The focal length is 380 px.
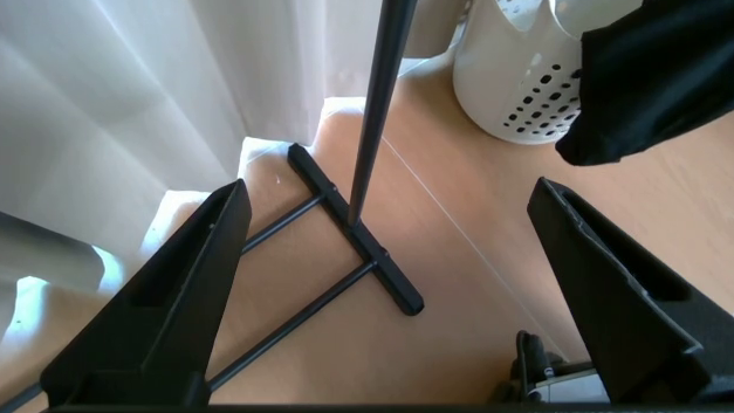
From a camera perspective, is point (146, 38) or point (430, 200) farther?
point (430, 200)

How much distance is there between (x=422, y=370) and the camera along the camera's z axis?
676mm

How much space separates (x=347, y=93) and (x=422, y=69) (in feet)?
0.691

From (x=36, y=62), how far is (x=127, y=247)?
347 millimetres

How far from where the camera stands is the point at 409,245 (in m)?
0.754

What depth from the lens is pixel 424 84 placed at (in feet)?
2.926

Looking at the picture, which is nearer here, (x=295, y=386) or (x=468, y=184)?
(x=295, y=386)

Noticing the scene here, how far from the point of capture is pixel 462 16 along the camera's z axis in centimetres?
78.2

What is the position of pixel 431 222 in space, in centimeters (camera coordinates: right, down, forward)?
(12.8, 3.3, 77.5)

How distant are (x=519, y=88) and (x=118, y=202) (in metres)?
0.683

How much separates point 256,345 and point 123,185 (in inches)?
13.20

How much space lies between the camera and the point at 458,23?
0.798 meters

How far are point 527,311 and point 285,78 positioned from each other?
602 mm

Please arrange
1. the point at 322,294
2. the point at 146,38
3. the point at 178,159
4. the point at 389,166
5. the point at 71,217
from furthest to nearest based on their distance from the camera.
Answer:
the point at 389,166
the point at 322,294
the point at 178,159
the point at 71,217
the point at 146,38

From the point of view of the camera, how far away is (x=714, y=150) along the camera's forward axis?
91.4 centimetres

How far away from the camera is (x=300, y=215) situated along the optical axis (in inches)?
29.22

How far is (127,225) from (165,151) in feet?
0.510

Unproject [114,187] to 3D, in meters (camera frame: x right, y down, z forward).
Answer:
(-0.369, -0.027, 0.552)

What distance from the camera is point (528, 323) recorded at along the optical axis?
0.724 meters

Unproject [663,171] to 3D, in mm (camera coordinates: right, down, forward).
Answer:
(678, -81, 878)

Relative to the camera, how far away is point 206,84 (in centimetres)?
53.8

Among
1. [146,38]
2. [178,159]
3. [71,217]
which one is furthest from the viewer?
[178,159]
